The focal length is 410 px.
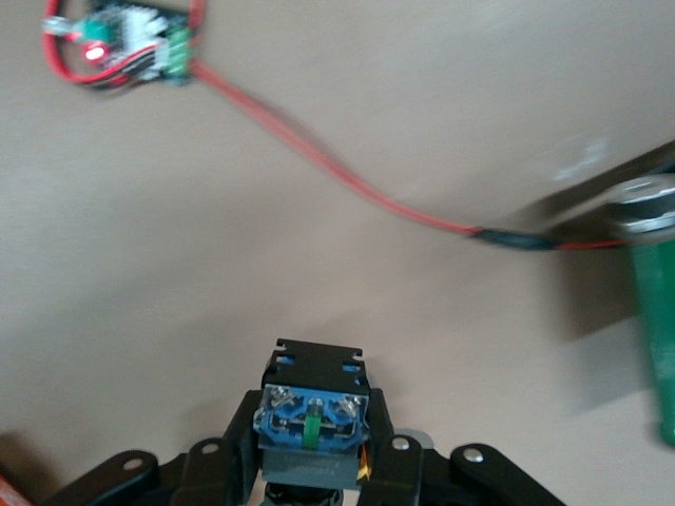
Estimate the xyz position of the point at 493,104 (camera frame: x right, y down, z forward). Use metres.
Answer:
(0.090, -0.090, 0.240)

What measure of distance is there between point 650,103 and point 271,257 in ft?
0.829

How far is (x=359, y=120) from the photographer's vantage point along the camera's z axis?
0.234 meters

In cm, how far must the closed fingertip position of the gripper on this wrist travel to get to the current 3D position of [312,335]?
11.2

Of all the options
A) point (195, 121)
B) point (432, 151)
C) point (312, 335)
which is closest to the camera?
point (195, 121)

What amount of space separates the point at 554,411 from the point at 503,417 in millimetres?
42

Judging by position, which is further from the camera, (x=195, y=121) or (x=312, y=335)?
(x=312, y=335)

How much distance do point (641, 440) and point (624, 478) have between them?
4.2cm

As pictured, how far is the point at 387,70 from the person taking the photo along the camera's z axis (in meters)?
0.227

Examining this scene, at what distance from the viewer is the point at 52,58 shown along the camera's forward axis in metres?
0.202

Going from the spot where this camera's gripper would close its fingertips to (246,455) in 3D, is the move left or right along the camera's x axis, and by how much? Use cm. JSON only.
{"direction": "left", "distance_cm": 1.9}

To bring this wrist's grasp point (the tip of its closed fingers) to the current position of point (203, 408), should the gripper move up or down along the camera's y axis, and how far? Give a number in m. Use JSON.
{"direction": "down", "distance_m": 0.043}

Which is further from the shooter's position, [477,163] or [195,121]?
[477,163]

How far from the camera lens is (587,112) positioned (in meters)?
0.248

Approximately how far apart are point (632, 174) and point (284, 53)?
0.232 metres

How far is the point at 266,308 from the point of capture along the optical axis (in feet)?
0.870

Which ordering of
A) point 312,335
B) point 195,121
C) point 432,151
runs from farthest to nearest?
point 312,335 > point 432,151 > point 195,121

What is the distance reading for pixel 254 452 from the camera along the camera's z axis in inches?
5.47

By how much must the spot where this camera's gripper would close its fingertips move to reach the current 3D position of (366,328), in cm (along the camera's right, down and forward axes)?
(2.8, -1.4, 11.4)

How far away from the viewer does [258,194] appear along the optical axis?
9.49 inches

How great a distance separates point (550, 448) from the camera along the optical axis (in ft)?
1.101

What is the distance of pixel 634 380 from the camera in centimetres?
32.1

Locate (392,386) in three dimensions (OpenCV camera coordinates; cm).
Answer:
(3.8, 9.4, 29.7)

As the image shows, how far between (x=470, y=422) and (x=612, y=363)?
0.387ft

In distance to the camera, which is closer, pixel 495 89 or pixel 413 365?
pixel 495 89

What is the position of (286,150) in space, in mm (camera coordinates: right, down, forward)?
(-31, -62, 235)

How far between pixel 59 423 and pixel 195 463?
0.760 ft
